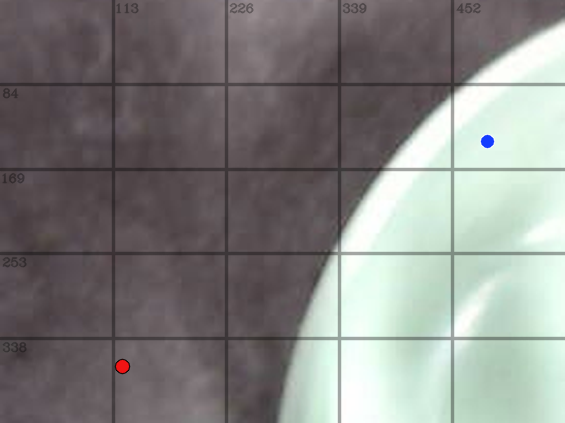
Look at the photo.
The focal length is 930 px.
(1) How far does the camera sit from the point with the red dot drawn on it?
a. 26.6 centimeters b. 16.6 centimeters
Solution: b. 16.6 centimeters
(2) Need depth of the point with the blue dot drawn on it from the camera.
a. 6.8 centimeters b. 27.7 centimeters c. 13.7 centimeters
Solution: c. 13.7 centimeters
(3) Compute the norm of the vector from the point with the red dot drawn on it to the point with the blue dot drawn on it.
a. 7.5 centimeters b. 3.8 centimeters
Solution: a. 7.5 centimeters
